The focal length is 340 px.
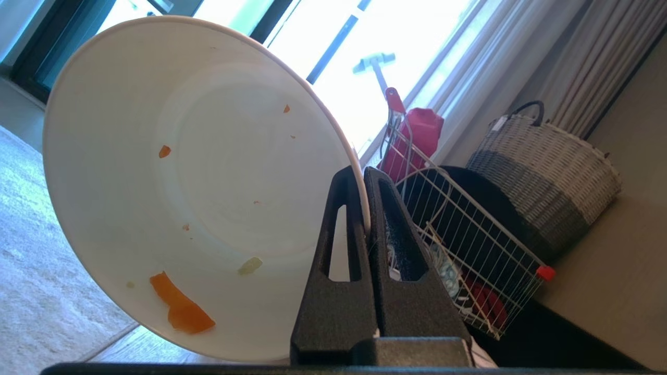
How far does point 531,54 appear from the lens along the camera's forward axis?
120.8cm

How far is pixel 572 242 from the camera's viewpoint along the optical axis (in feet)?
3.091

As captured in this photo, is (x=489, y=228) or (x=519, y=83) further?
(x=519, y=83)

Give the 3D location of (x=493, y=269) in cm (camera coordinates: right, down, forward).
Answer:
(42.9, 22.1, 90.9)

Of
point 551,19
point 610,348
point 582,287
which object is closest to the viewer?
point 610,348

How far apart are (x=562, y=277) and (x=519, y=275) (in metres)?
0.163

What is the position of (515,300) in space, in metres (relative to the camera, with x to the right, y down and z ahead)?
(0.500, 0.313, 0.927)

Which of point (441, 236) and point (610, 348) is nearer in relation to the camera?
point (610, 348)

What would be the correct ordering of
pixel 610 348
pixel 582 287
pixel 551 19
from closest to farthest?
pixel 610 348, pixel 582 287, pixel 551 19

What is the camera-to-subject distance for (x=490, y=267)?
916 millimetres

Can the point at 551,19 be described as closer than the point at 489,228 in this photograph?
No

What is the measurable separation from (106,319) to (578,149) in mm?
1278

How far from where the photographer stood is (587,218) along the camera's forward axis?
35.03 inches

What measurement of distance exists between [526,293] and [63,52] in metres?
2.372

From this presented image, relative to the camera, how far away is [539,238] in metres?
0.884

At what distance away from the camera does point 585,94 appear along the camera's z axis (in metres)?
1.170

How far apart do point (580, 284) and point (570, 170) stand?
306 millimetres

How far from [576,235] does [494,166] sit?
0.941ft

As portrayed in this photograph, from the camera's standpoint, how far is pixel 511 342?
0.953 metres

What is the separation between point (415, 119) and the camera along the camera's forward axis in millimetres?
947

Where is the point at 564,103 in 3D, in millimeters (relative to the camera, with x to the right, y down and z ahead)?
(808, -298, 1173)

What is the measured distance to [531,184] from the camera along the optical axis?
0.890 m

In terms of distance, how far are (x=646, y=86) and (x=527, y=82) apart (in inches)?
13.68
